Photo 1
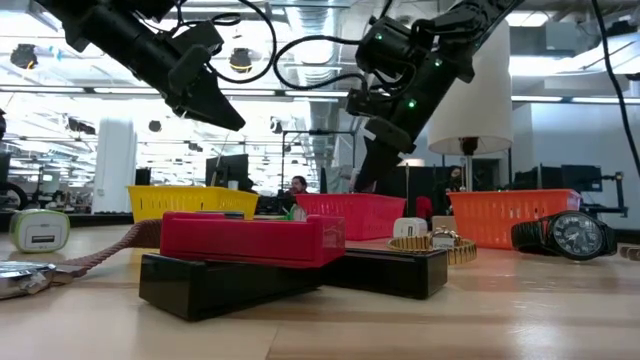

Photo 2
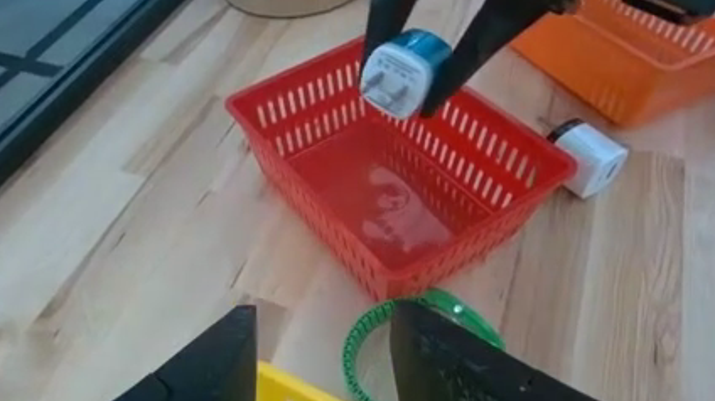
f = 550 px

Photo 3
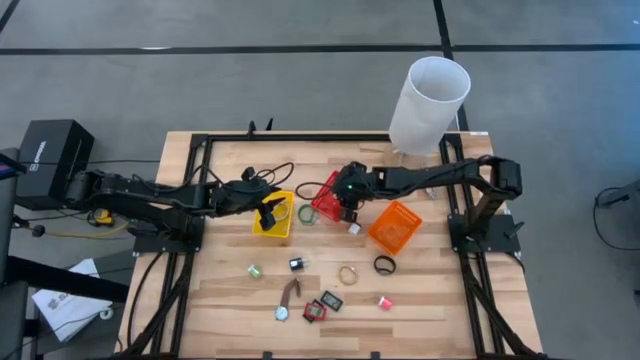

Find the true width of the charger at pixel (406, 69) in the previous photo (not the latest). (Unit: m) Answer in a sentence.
Edge to edge, the charger at pixel (406, 69) in the previous photo (not the latest) spans 0.030 metres.
